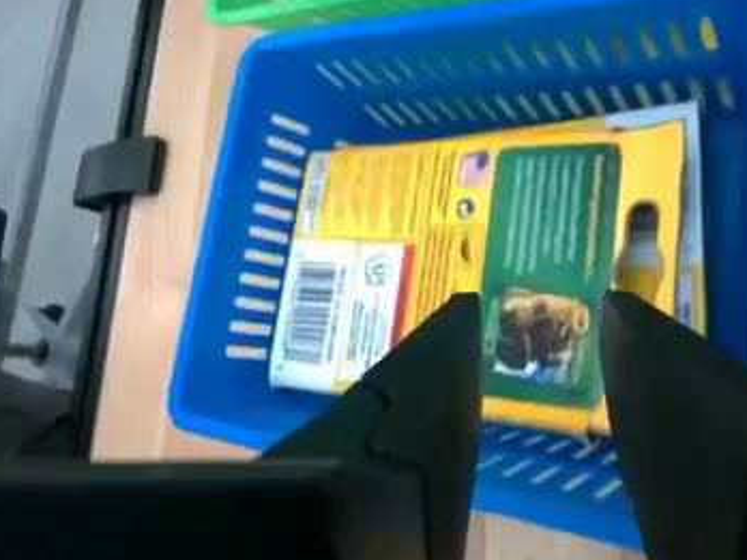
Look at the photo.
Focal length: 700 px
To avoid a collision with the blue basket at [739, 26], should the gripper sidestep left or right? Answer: Left
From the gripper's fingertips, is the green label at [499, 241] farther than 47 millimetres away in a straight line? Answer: Yes
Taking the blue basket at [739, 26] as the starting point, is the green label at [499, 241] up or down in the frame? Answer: Down
